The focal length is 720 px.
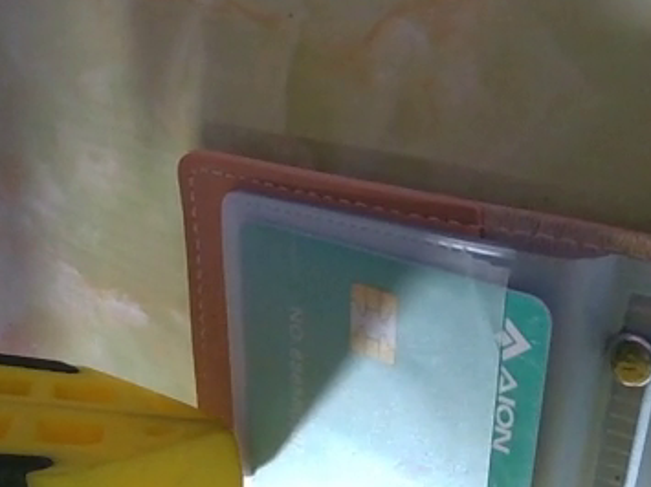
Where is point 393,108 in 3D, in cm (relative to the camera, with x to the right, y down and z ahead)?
(1.0, -1.9, 10.4)

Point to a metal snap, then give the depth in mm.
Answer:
(631, 357), 85 mm

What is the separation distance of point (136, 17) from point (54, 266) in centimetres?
7.0

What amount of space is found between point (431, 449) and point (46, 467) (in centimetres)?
5.4

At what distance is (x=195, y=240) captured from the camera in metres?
0.139

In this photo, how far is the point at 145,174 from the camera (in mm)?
145

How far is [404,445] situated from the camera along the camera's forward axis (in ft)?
0.339

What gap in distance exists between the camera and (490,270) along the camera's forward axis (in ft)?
0.288

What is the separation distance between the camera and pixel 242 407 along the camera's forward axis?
128 millimetres

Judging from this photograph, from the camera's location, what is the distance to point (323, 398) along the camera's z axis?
0.369 ft

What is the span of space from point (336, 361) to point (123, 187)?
0.067 m

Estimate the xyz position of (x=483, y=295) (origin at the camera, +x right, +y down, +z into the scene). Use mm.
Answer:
(20, 7, 89)

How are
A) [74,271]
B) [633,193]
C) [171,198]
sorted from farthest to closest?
[74,271] → [171,198] → [633,193]

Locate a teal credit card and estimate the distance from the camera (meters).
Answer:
[393, 390], 0.102 meters

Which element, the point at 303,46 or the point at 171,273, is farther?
the point at 171,273

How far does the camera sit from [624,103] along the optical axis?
0.272ft

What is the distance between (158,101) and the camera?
137mm

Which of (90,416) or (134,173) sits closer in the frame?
(90,416)
